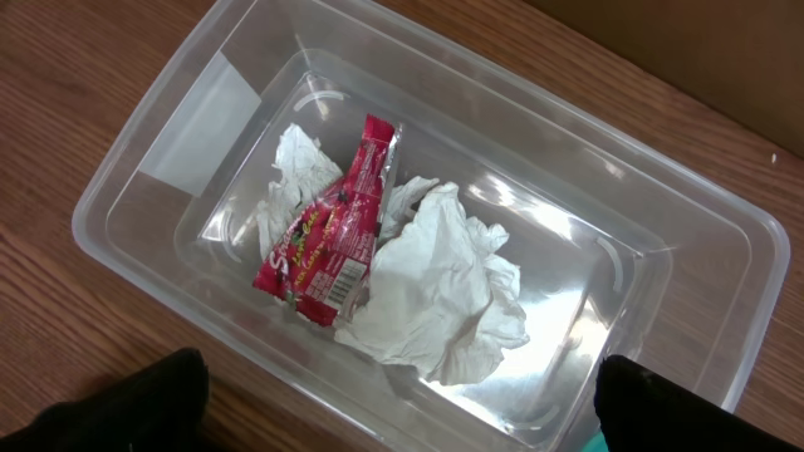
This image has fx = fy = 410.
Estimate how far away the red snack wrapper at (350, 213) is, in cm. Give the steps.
Real size ~ 12.4 cm
Edge pixels: (295, 307), (395, 140)
Apparent size = sqrt((395 - 295)**2 + (307 - 140)**2) = 195 px
Depth = focal length * real size / apparent size = 410 * 12.4 / 195 = 26.1 cm
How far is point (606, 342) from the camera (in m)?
0.287
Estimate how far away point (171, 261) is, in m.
0.276
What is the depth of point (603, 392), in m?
0.093
